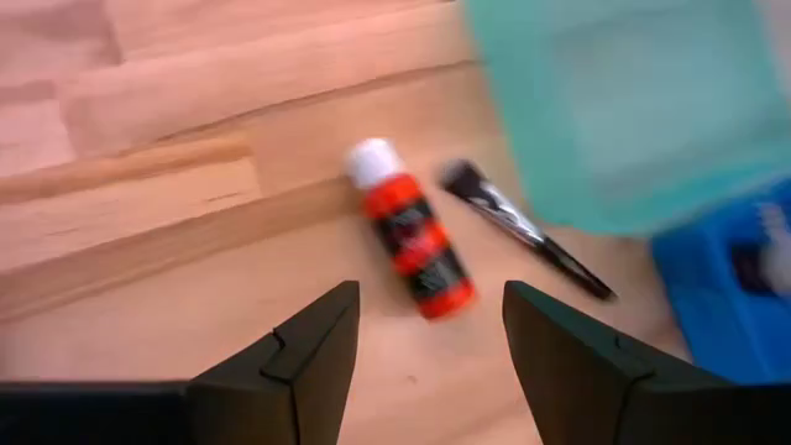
Out of the blue basket at pixel column 734, row 322 and the white cap at pixel column 375, row 165, which is closer to where the gripper's fingertips are?
the white cap
The spot occupied by the white cap at pixel column 375, row 165 is where the red paint bottle at pixel column 410, row 230 needs to end up; what move in the camera's left/right, up/down and forward/back directions gets it there? A rough figure will do.
left: 19 millimetres, up: 35 millimetres, forward: 5 millimetres
